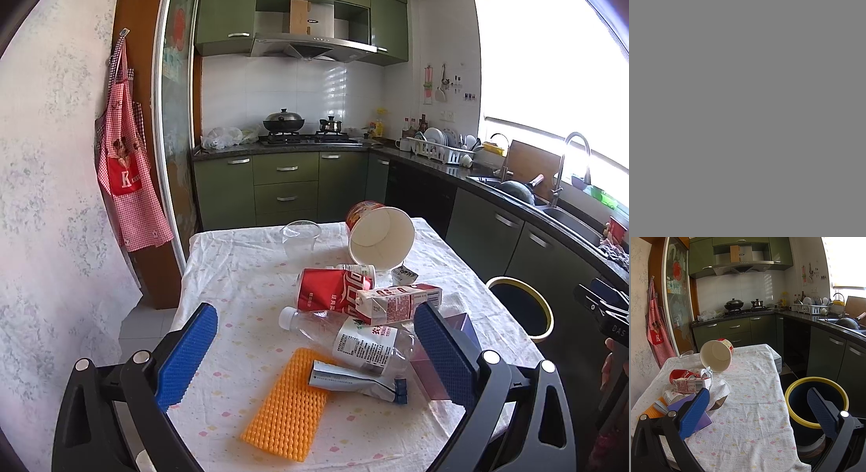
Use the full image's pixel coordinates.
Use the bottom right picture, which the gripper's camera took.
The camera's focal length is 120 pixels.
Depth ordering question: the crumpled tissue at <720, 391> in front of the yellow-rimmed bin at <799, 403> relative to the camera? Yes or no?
Yes.
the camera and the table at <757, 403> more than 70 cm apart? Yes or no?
No.
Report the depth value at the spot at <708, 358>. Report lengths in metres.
About 0.481 m.
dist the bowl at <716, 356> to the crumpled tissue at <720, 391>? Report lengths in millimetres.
About 234 mm.
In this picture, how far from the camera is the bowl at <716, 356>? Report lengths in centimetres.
About 49.2 cm.
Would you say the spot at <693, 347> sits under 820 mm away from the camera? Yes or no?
No.
